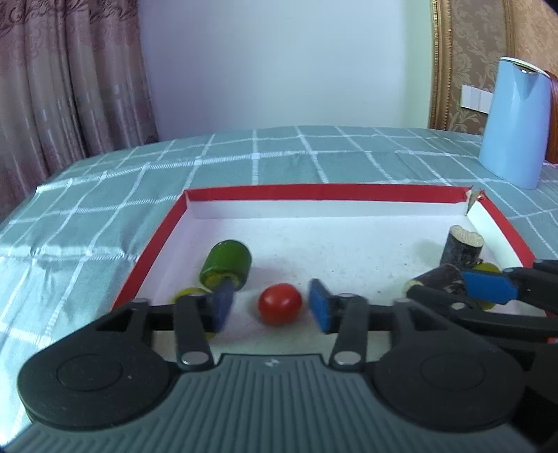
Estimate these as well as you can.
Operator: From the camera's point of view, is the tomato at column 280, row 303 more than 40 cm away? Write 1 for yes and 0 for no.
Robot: 0
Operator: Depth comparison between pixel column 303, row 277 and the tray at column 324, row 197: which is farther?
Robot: The tray at column 324, row 197 is farther.
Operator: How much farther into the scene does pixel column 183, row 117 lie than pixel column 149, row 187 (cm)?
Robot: 75.1 cm more distance.
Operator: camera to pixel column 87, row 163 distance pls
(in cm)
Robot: Looks like 48.8 cm.
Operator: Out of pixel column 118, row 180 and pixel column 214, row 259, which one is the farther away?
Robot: Looks like pixel column 118, row 180.
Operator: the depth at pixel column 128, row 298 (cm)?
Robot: I'd estimate 15.0 cm.
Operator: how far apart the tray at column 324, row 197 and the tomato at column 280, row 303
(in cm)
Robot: They're about 12.7 cm apart.
